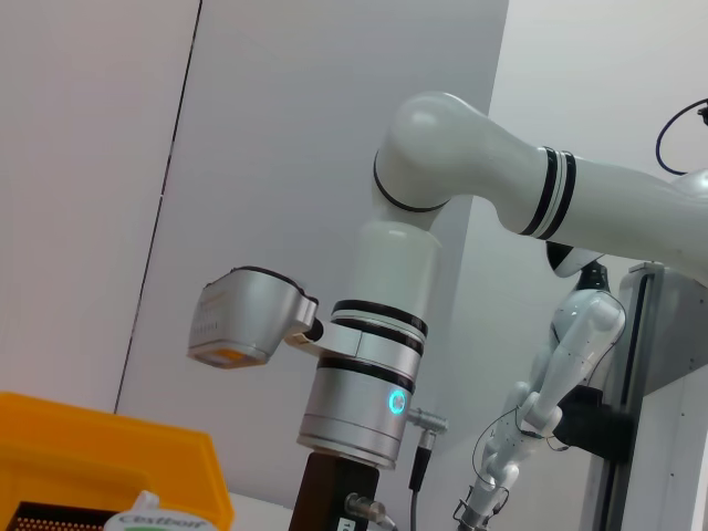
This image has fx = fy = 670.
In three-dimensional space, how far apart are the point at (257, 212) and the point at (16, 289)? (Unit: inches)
12.3 inches
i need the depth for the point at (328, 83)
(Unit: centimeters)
85.3 centimeters
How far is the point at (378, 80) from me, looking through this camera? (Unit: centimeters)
84.9 centimeters
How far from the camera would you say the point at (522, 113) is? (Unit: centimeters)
224.6 centimeters
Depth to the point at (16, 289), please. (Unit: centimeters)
61.7 centimeters
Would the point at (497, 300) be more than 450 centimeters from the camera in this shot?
No
